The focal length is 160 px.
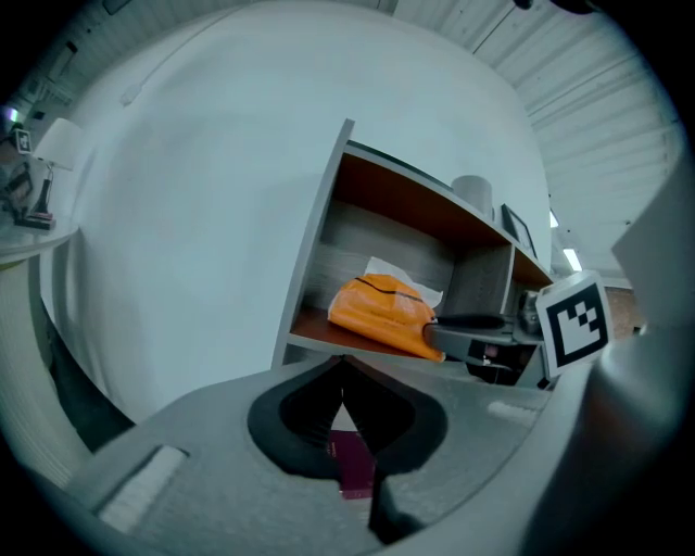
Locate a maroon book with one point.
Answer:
(354, 465)

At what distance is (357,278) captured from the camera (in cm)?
22.0

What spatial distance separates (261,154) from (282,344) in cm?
33.3

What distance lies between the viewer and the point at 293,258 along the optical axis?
274 mm

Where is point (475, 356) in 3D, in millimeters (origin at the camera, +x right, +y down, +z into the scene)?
(126, 78, 126)

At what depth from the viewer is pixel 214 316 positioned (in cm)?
25.5

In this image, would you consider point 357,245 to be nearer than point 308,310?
No

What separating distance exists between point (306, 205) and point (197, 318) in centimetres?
30.4

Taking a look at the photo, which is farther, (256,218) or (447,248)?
(447,248)

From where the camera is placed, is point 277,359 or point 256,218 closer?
point 277,359

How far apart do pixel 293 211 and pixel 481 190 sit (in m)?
0.334

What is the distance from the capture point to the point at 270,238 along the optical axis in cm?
26.5

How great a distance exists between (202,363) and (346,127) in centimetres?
47.6

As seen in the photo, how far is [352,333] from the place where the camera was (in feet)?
0.677

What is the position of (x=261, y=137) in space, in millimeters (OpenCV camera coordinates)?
(-170, -279, 247)

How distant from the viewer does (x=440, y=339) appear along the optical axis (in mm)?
162

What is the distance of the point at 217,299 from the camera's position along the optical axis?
255 mm

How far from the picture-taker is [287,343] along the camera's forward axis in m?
0.156
